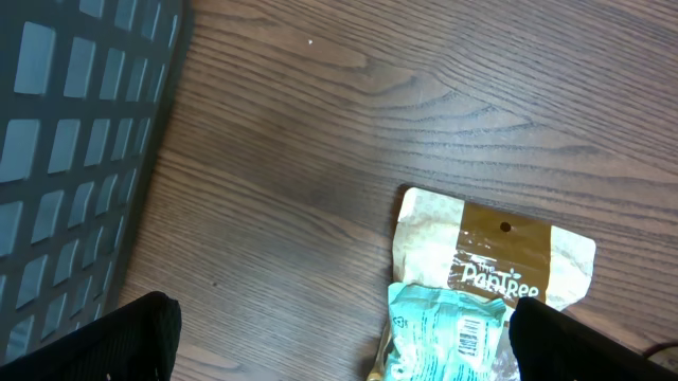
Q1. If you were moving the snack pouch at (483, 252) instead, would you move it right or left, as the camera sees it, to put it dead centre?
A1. left

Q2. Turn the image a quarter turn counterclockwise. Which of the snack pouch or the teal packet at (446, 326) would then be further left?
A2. the snack pouch

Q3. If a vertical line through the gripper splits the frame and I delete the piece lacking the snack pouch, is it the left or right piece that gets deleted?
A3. left

